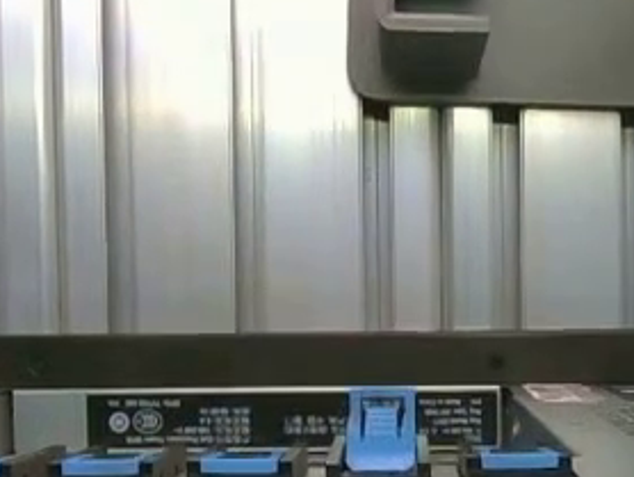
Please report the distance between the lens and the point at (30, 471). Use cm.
about 13.8 cm
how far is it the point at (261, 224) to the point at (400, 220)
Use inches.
about 1.7 in
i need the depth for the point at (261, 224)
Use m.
about 0.280 m
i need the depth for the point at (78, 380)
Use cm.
about 27.3 cm
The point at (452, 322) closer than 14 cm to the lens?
no
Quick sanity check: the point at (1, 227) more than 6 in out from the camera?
yes
